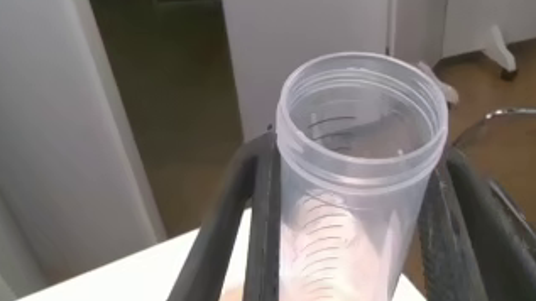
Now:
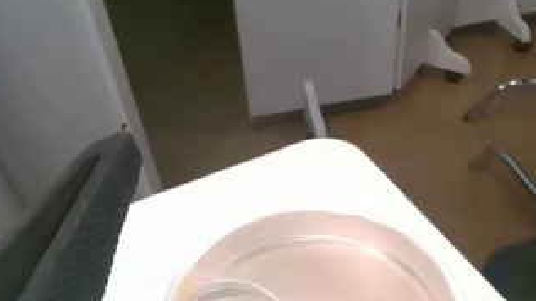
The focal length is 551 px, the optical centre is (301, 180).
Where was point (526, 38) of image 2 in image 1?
[512, 67]
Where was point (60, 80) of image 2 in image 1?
[62, 120]
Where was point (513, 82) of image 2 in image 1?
[499, 111]
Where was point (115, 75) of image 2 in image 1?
[115, 115]
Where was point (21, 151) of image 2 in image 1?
[24, 187]
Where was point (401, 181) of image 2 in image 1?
hidden
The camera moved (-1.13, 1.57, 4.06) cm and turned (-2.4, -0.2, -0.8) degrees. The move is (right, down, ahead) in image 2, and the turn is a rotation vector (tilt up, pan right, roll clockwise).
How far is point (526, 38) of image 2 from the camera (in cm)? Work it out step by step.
Same point in image 1: (512, 67)
Lens distortion: small
Corrected for the turn = (512, 67) rotated by (2.4, 0.2, 0.8) degrees = (518, 46)
Shift in x = 518 − 526 = -8 px, too small to triangulate
Depth by eye ≈ 163.5 cm
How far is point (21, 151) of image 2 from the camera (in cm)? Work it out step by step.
Same point in image 1: (24, 187)
Lens distortion: small
Corrected for the turn = (24, 187) rotated by (2.4, 0.2, 0.8) degrees = (26, 160)
Shift in y = 160 − 151 = 9 px, too small to triangulate
Depth by eye ≈ 98.6 cm
